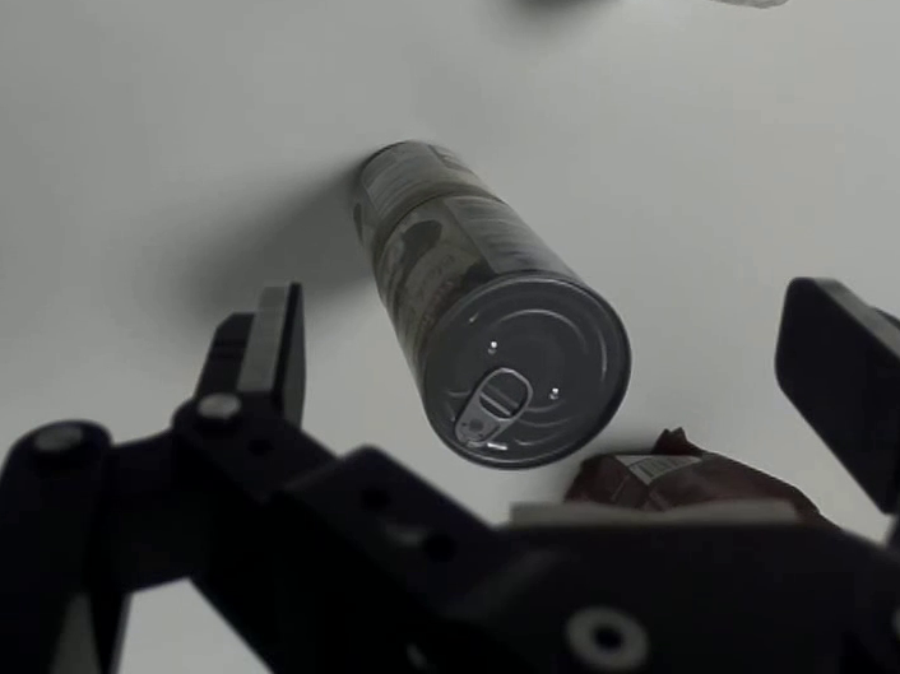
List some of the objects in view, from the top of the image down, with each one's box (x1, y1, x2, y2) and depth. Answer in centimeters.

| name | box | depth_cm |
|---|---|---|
| tin can | [353, 141, 630, 469] | 29.8 |
| dark red snack package | [566, 429, 822, 521] | 52.1 |

